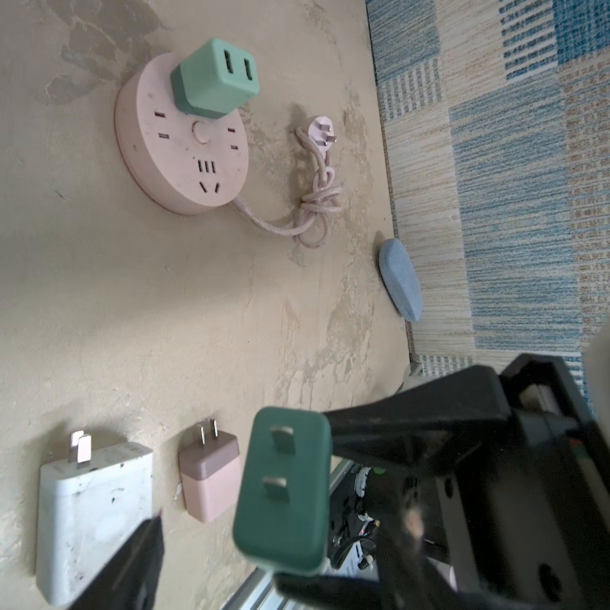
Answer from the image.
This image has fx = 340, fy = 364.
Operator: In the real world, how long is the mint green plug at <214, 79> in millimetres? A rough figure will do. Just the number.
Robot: 60
